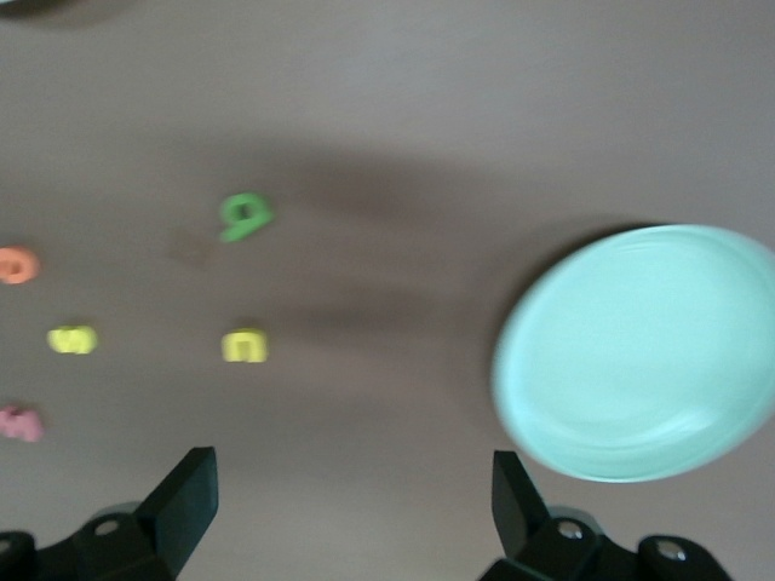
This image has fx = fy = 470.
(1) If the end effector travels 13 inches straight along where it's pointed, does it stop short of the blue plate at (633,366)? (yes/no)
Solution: no
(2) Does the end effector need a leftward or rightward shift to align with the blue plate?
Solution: right
